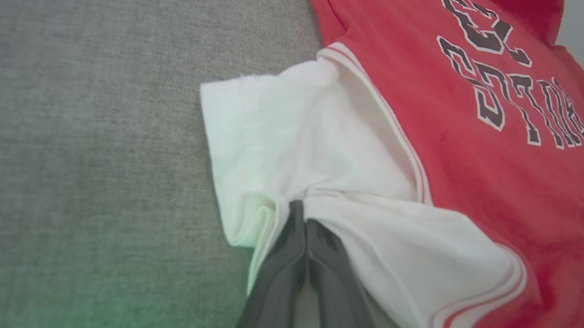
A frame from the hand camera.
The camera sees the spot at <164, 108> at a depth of 4 in.
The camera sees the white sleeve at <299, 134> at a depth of 4 in.
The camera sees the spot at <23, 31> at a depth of 4 in.
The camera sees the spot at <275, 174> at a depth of 4 in.
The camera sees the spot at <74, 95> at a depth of 3 in.
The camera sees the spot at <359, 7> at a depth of 6 in.
